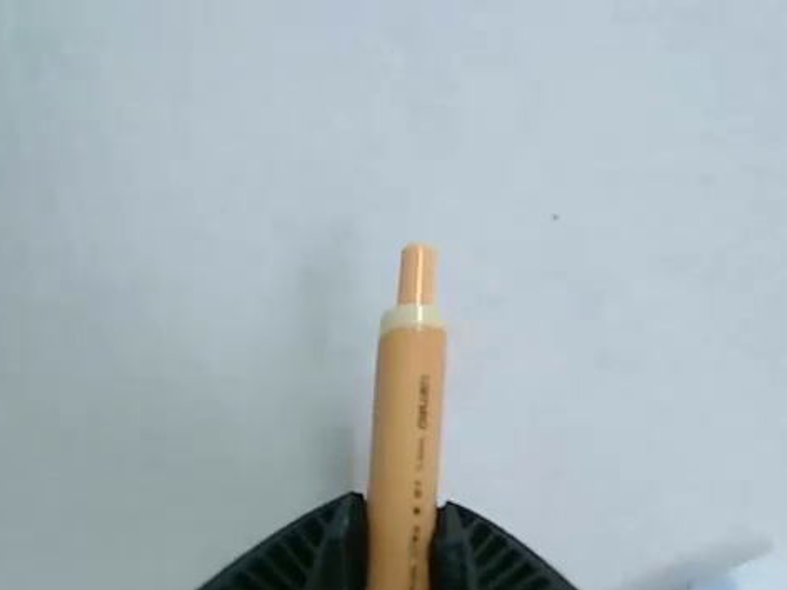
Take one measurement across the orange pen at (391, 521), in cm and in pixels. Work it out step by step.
Actual size ≈ 1.2 cm
Edge pixels: (366, 520), (435, 524)
Size in pixels = √((435 - 366)² + (524 - 520)²) = 69 px
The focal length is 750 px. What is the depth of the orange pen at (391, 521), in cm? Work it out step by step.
Depth = focal length × actual size / size in pixels = 750 × 1.2 / 69 = 13.0 cm
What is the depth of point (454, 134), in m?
0.150
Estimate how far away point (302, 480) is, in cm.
15.5
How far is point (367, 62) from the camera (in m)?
0.148
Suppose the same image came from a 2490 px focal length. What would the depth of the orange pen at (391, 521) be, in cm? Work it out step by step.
Depth = focal length × actual size / size in pixels = 2490 × 1.2 / 69 = 43.3 cm
